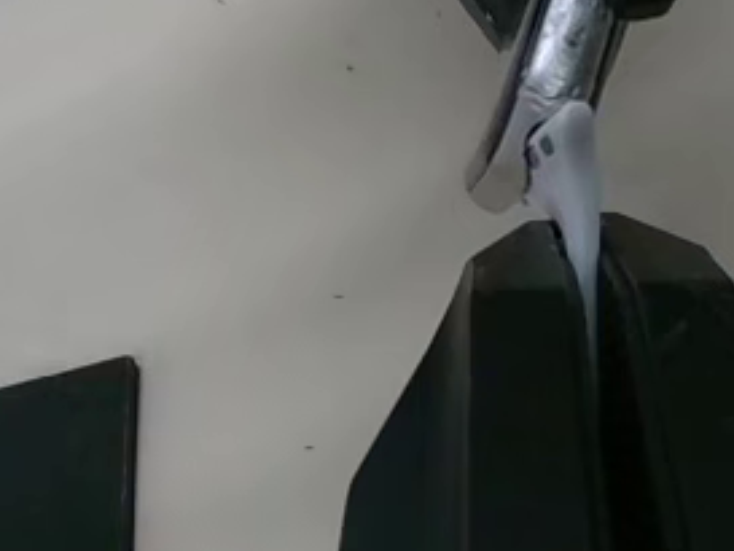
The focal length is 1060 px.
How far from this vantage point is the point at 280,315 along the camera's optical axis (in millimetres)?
210

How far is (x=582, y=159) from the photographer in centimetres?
9.3

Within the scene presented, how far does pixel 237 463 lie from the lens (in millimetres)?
206

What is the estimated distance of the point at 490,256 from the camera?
8.3 cm

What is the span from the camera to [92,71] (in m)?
0.261

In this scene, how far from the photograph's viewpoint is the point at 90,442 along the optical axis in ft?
0.729

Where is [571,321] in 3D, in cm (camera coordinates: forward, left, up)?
(7.3, -1.4, -0.3)

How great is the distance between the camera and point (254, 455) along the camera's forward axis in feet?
0.670

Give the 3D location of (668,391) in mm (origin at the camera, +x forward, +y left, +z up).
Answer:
(67, -19, -7)

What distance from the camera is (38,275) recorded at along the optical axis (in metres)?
0.248

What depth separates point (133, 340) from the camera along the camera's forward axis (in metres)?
0.228
